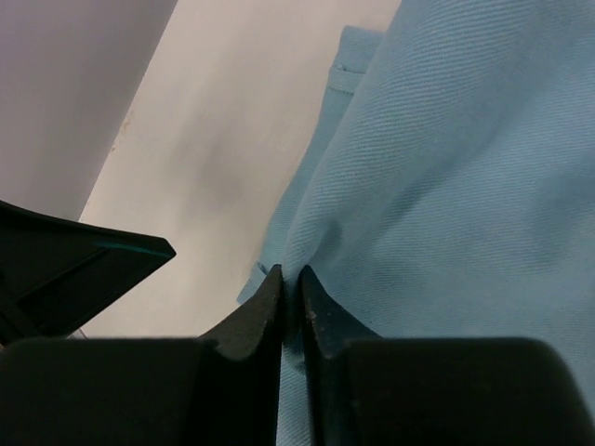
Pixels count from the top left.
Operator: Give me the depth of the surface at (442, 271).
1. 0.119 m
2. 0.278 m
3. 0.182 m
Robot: 3
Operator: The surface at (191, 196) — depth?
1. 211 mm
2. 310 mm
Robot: 2
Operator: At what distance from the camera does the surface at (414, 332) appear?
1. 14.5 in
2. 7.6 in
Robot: 2
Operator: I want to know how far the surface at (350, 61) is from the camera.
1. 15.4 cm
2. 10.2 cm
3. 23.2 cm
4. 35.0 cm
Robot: 3
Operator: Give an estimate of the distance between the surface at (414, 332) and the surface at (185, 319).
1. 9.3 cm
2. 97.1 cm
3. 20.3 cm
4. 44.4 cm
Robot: 3
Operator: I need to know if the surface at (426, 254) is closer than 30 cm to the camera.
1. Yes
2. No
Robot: 1
